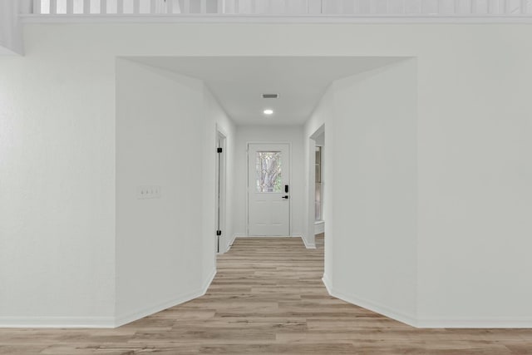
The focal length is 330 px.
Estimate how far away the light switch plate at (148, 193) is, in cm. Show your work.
Edge pixels: (136, 192), (161, 192)
Real size ≈ 23.3 cm
Size in the image = 161 - 136 = 25 px
Depth = focal length · real size / size in the image = 330 · 23.3 / 25 = 307.6 cm
